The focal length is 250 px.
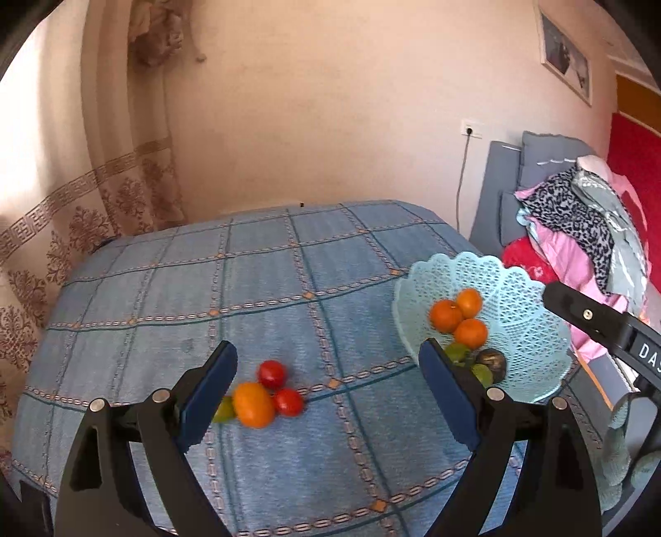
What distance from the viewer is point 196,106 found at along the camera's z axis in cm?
79.5

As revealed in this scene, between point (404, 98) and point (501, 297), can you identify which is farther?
point (404, 98)

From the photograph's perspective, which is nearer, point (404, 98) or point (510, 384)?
point (510, 384)

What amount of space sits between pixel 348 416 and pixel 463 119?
147.7cm

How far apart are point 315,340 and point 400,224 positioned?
304 mm

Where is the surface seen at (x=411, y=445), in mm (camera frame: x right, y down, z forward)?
(73, 151, 176)

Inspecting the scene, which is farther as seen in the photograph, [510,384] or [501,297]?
[501,297]

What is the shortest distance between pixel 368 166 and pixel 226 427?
3.914 feet

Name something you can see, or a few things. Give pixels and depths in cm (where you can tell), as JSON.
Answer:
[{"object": "green fruit", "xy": [225, 409], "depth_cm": 18.6}, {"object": "table", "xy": [265, 289], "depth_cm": 33.5}, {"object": "basket", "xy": [525, 298], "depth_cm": 25.4}, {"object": "patterned curtain", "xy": [62, 215]}, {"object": "orange fruit", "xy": [253, 405], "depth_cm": 18.4}]

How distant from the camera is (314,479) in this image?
155 mm

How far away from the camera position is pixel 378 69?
85.8cm

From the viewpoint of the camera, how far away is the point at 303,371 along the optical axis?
241mm

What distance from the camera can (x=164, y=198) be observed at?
36.57 inches

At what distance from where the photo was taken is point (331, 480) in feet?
0.507

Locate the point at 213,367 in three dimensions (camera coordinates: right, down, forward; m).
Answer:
(-0.045, 0.037, 0.088)

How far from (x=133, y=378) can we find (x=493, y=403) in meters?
0.316

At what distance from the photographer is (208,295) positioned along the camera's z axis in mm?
322

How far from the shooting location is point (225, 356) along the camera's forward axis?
9.9 cm
